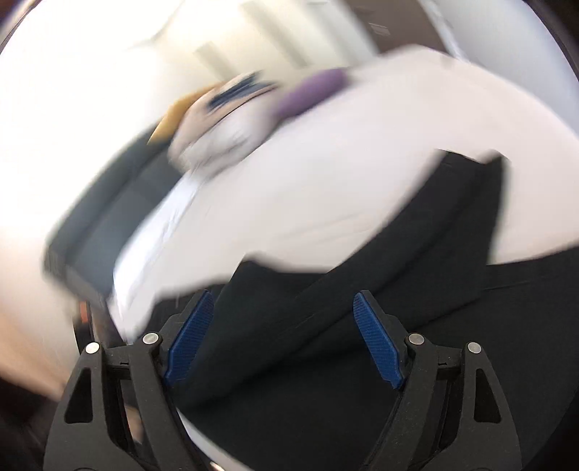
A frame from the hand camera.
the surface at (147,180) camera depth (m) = 1.67
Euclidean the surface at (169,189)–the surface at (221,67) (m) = 1.75
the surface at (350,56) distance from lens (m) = 2.04
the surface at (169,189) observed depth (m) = 1.81
